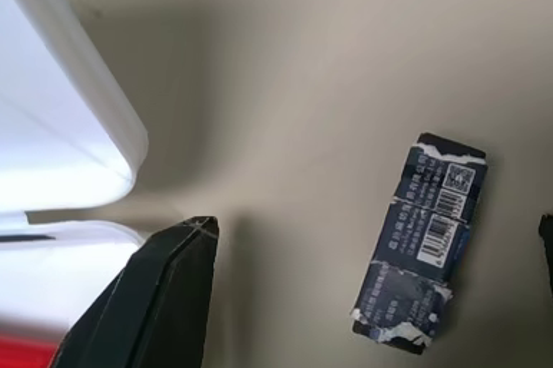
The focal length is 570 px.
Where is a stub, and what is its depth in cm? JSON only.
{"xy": [406, 294], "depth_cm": 11.7}
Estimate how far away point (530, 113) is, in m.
0.126
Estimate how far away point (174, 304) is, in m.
0.094
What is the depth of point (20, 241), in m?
0.130
